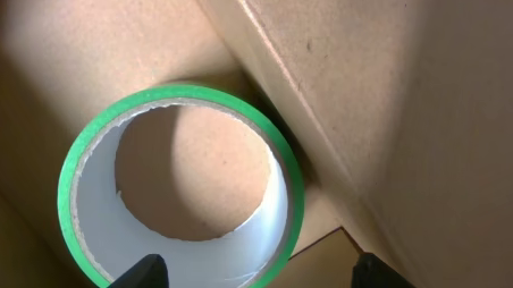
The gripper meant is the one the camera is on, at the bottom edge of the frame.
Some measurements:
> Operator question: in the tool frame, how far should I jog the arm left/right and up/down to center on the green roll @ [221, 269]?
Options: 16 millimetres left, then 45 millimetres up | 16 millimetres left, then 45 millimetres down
16 millimetres left, then 45 millimetres down
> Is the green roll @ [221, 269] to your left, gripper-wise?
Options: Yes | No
Yes
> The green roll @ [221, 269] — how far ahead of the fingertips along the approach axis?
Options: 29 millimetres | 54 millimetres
54 millimetres
